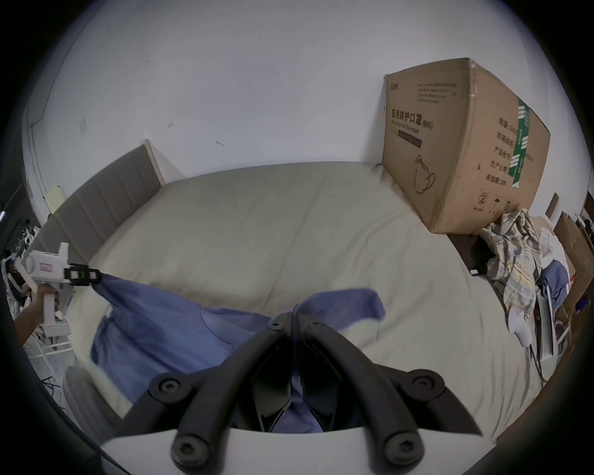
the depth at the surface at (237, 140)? 85.7 centimetres
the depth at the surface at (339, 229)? 46.0 centimetres
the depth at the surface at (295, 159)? 91.0 centimetres
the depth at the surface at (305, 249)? 41.8 centimetres
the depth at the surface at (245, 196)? 65.2 centimetres
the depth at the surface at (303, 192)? 63.1 centimetres
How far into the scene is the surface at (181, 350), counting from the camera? 21.5 centimetres
